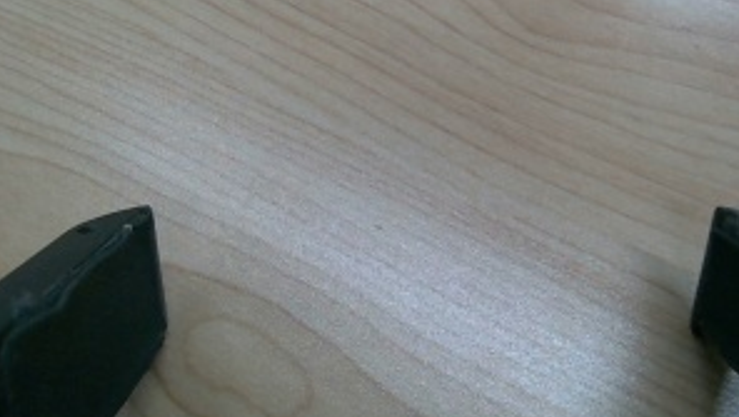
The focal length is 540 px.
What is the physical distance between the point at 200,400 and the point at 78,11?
0.097 metres

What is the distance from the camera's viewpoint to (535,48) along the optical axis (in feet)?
0.401

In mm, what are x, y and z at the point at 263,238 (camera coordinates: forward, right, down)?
(104, -20, 6)

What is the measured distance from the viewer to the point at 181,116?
0.381 ft

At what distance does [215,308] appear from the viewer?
98 mm

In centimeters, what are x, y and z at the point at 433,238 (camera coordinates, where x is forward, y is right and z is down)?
(10.3, 1.2, 0.6)

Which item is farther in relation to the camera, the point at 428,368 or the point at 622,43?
the point at 622,43

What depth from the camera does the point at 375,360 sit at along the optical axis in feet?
0.308

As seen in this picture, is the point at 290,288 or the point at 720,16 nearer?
the point at 290,288

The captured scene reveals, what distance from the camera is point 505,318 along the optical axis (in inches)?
3.80

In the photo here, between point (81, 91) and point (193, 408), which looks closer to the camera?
point (193, 408)

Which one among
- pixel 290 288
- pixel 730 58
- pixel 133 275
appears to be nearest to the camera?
pixel 133 275

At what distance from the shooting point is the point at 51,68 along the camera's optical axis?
4.81 inches

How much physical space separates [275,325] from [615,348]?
6.0cm

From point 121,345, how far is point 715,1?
0.479ft

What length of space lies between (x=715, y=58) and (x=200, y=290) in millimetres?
122

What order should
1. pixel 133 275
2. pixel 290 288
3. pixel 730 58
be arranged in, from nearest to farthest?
pixel 133 275, pixel 290 288, pixel 730 58

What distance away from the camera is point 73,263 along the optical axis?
67 millimetres

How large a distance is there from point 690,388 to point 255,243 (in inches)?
3.17

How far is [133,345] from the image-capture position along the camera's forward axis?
76 mm

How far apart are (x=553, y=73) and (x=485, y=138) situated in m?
0.024

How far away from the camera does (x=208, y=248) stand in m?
0.103

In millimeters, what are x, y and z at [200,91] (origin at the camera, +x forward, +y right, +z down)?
(119, -37, -26)
